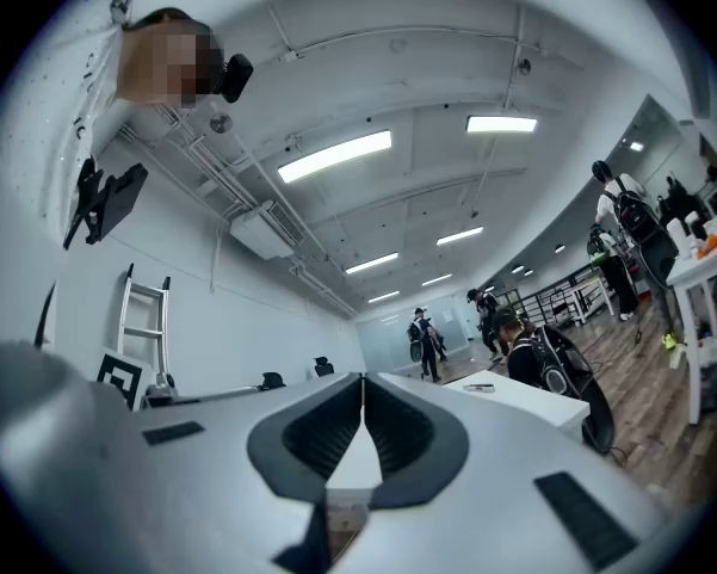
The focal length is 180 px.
**Question:** Which is nearer in depth, point (356, 320) or point (440, 211)? Reply in plain English.
**Answer:** Comparing point (356, 320) with point (440, 211), the nearer to the camera is point (440, 211).

**Question:** How far is point (274, 239) from where the picture was taken (feet)? Reply in plain English.
**Answer:** The range from the camera to point (274, 239) is 8.6 feet.

**Question:** Which is the closer of the two, point (227, 364) or point (285, 352)? Reply in plain English.
**Answer:** Between point (227, 364) and point (285, 352), the one more in the foreground is point (227, 364).

**Question:** If you measured from the camera, how much farther would point (465, 344) be than point (465, 146) (feet)? Reply in plain English.
**Answer:** The distance from the camera to point (465, 344) exceeds that to point (465, 146) by 12.2 feet.

